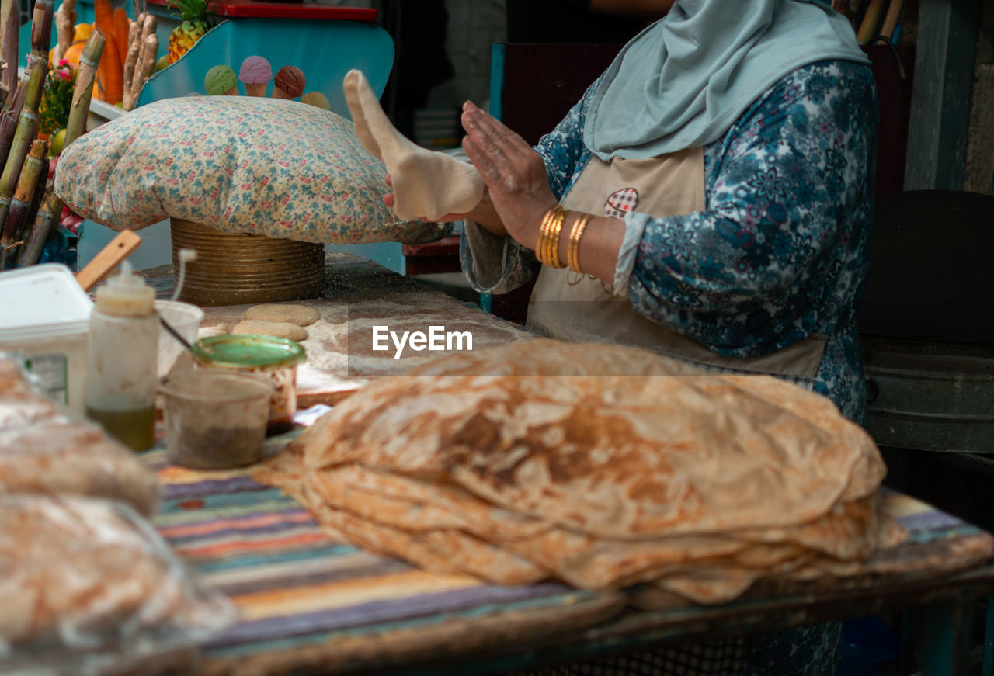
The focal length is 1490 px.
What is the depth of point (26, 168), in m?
2.390
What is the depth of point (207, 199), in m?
1.885
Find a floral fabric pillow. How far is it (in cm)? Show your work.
Position in the image: (234, 171)
Edges: (62, 156), (446, 227)
Span in the image = sqrt((446 - 62)^2 + (227 - 156)^2) = 391 px
True span ≈ 50.7 cm
Depth = focal length * true span / span in the image = 1490 * 50.7 / 391 = 193.2 cm
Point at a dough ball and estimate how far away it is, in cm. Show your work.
Position in the image: (283, 314)
Edges: (245, 312), (320, 315)
Span in the image = sqrt((320 - 245)^2 + (315 - 312)^2) = 75 px
True span ≈ 9.6 cm
Depth = focal length * true span / span in the image = 1490 * 9.6 / 75 = 190.7 cm
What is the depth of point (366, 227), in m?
1.948
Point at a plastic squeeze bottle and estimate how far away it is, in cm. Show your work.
Position in the image: (124, 359)
Edges: (124, 261), (126, 445)
Span in the image = sqrt((126 - 124)^2 + (445 - 261)^2) = 184 px
True span ≈ 16.9 cm
Depth = focal length * true span / span in the image = 1490 * 16.9 / 184 = 136.9 cm
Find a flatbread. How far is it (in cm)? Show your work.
Position in the image: (595, 473)
Edges: (276, 459), (877, 493)
Span in the image = sqrt((877 - 276)^2 + (493 - 459)^2) = 602 px
True span ≈ 51.3 cm
Depth = focal length * true span / span in the image = 1490 * 51.3 / 602 = 127.0 cm
